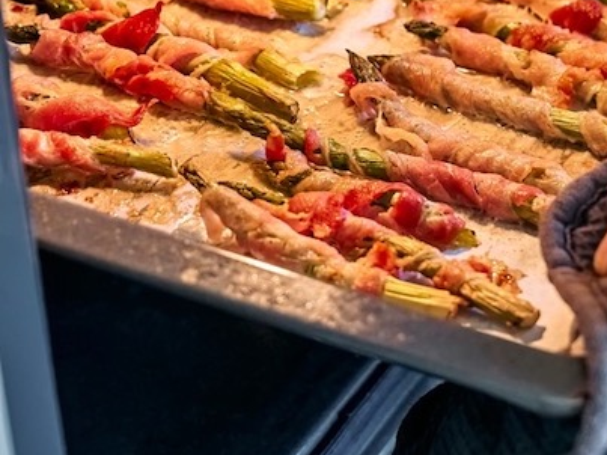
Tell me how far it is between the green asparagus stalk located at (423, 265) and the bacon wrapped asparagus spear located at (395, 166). 0.072 m
